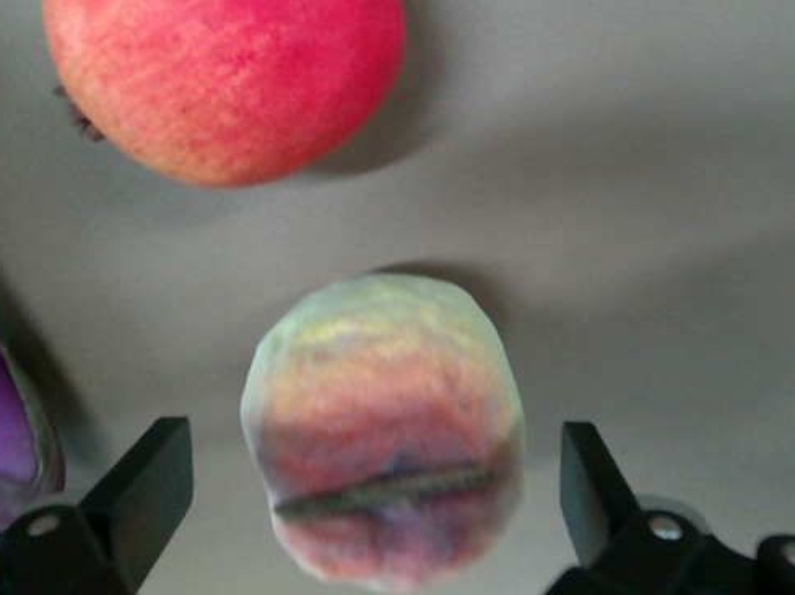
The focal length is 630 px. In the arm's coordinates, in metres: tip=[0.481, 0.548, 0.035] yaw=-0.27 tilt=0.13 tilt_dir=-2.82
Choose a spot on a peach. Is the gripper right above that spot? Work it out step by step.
Peach: pixel (384, 441)
Going straight down, the gripper lands at: (382, 436)
Error right in the picture ≈ 0.005 m
Error up in the picture ≈ 0.013 m
Picture right, in the arm's axes = (cos(yaw), sin(yaw)) = (cos(-0.27), sin(-0.27)) = (0.964, -0.267)
Picture up, in the arm's axes = (-sin(yaw), cos(yaw)) = (0.267, 0.964)
Move = error right × picture right + error up × picture up = 0.005 × (0.964, -0.267) + 0.013 × (0.267, 0.964) = (0.008, 0.011) m
Goal = tip + move = (0.481, 0.548) + (0.008, 0.011) = (0.489, 0.559) m
Distance to move = √(0.008² + 0.011²) = 0.014 m
Lined up (within 0.02 m)? 0.014 < 0.02, so yes
